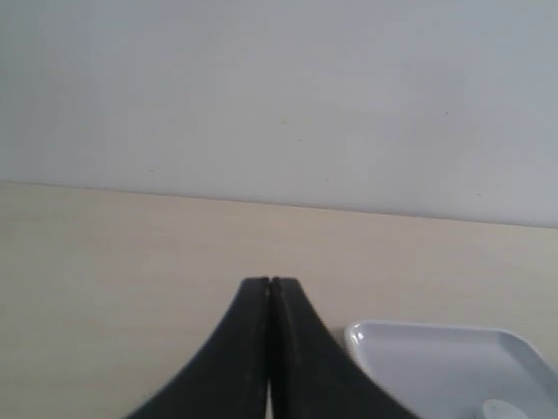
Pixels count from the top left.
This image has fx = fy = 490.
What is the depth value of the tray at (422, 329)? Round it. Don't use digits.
Forty-nine centimetres
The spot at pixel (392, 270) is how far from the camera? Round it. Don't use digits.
Sixty-one centimetres
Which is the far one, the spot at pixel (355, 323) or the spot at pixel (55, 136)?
The spot at pixel (55, 136)
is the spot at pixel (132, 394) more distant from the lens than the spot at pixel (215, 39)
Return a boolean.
False
